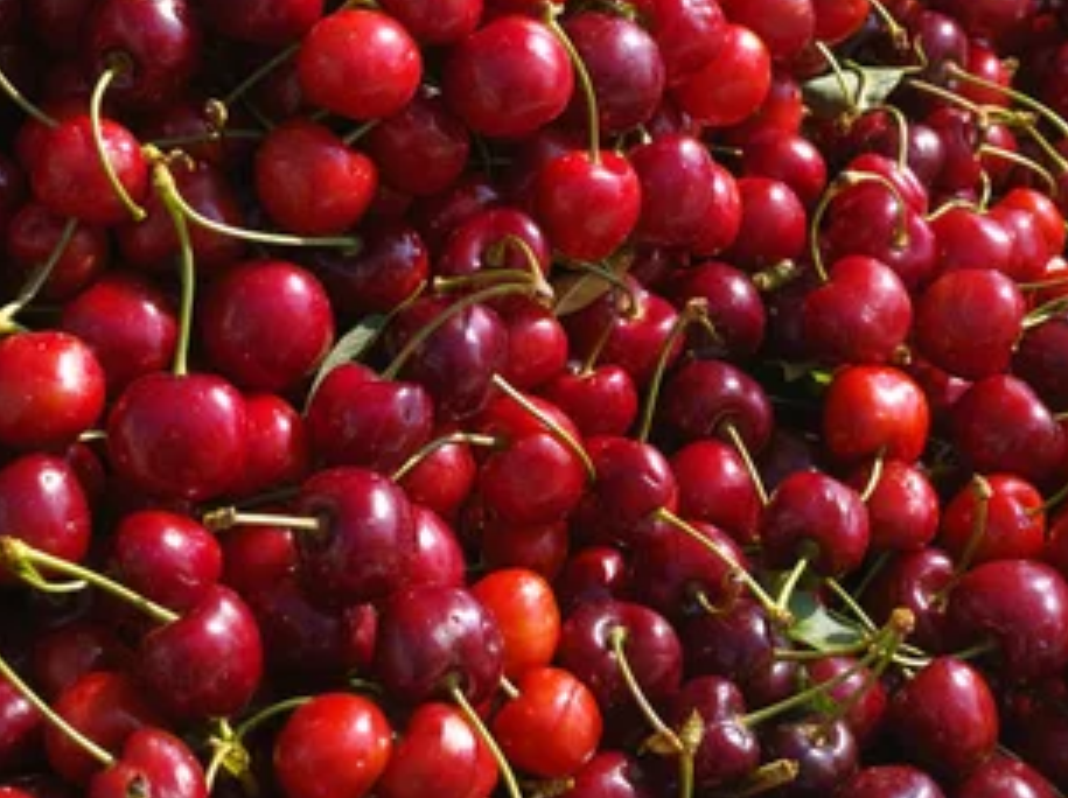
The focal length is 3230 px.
the green cherry stem at (180, 260) camera distance ... 0.52 metres.
